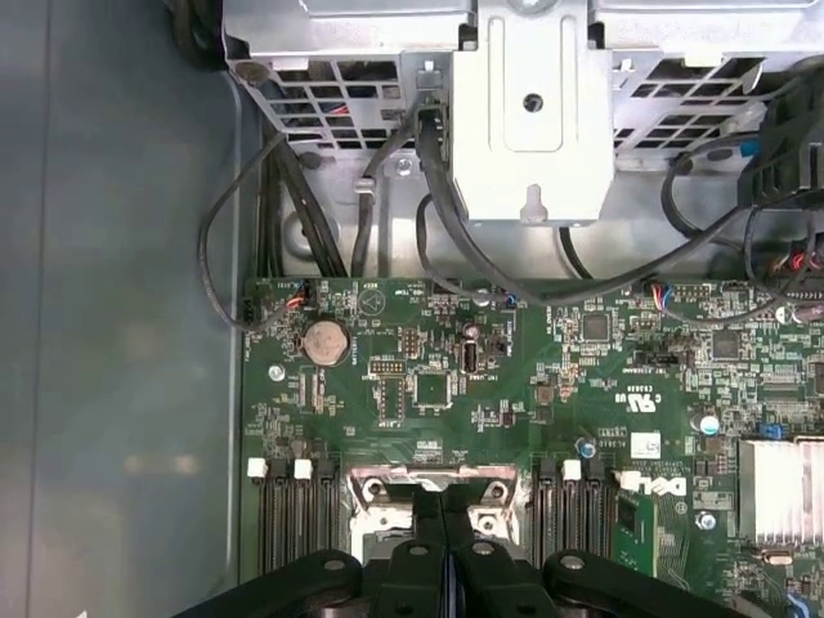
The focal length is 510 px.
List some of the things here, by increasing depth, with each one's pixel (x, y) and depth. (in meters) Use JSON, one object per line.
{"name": "black cable", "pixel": [429, 149], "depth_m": 0.170}
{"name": "black cable", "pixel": [195, 40], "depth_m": 0.176}
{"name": "black cable", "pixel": [778, 299], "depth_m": 0.214}
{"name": "silver metal heatsink", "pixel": [782, 484], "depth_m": 0.216}
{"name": "black cable", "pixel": [277, 314], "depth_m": 0.220}
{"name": "black memory slot", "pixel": [609, 497], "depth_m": 0.222}
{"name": "black memory slot", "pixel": [594, 495], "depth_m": 0.225}
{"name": "black memory slot", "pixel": [569, 510], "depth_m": 0.226}
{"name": "black memory slot", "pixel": [545, 529], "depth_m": 0.227}
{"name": "green circuit board", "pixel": [421, 375], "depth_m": 0.235}
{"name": "black cable", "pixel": [573, 259], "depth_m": 0.235}
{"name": "black cable", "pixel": [309, 211], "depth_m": 0.247}
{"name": "black cable", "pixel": [681, 166], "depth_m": 0.247}
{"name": "black cable", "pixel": [262, 242], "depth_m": 0.252}
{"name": "black cable", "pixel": [366, 202], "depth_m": 0.252}
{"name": "black cable", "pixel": [273, 189], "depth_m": 0.253}

